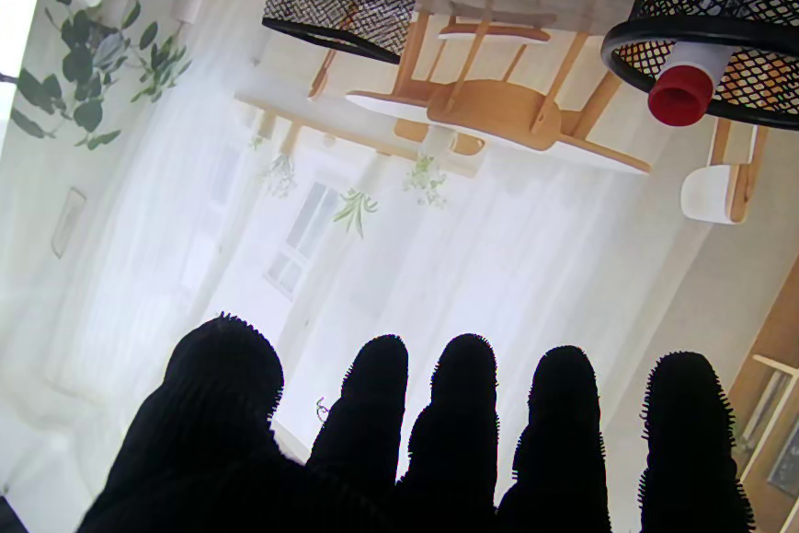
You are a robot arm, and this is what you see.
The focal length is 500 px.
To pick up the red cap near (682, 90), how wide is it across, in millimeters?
14 mm
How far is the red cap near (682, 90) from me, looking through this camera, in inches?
4.9 in
